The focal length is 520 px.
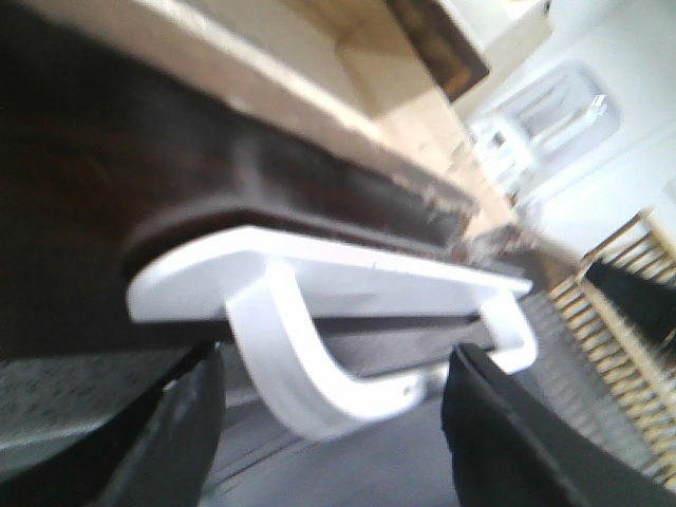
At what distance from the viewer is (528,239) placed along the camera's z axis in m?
0.174

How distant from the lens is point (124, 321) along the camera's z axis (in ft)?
0.343

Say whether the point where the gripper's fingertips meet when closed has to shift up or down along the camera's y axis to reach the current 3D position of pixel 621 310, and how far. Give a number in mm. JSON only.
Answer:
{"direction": "down", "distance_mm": 29}

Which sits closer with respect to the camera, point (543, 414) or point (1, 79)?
point (1, 79)

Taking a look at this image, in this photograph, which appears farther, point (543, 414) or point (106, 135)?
point (543, 414)

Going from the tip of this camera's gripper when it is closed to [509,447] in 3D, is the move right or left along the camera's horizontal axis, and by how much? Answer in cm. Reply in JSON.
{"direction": "right", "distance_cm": 2.7}

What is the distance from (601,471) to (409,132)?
1.075ft

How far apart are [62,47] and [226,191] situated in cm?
3.3

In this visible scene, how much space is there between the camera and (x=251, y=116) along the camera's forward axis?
2.65 inches

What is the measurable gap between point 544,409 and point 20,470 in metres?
0.172

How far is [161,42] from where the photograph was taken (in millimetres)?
57

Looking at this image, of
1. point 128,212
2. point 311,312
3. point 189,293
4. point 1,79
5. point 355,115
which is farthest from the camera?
point 355,115

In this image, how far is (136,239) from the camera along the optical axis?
0.082 meters

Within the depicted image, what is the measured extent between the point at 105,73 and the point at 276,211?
0.040m

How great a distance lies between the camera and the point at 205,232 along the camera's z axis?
0.087 metres

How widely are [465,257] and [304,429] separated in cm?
7.5

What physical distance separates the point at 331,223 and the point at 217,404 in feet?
0.138

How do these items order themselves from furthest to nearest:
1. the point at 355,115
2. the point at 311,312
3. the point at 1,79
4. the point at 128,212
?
1. the point at 355,115
2. the point at 311,312
3. the point at 128,212
4. the point at 1,79

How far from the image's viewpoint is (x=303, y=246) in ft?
0.325

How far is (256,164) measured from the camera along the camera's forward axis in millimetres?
76

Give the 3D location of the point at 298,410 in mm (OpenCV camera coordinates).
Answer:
(-7, 33, 97)

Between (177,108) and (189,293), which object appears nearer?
(177,108)

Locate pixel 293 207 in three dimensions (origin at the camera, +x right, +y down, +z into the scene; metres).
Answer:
(-0.008, -0.004, 0.091)

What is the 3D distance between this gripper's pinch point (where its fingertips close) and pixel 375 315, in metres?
0.046

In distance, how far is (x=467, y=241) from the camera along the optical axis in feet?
0.476

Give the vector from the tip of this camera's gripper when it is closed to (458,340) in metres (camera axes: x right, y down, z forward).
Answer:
(0.056, 0.017, 0.127)

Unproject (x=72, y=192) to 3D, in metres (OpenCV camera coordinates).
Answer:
(-0.034, -0.005, 0.068)
